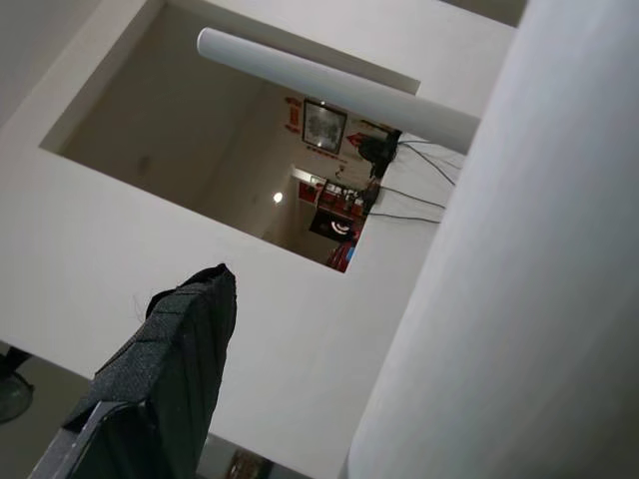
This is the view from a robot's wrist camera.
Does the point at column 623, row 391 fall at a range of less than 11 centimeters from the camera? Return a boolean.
True
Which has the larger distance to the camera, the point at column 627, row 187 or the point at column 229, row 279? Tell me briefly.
That would be the point at column 229, row 279.
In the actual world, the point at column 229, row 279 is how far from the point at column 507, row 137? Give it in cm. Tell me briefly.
~7.6 centimeters
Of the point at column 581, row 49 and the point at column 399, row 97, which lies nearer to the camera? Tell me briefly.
Closer: the point at column 581, row 49
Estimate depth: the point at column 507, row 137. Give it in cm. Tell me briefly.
Maybe 9.3 centimeters.
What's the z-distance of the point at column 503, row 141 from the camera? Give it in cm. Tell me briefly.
Roughly 9.5 centimeters from the viewpoint.
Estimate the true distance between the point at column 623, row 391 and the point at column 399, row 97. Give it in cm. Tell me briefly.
Close to 30.0 centimeters.
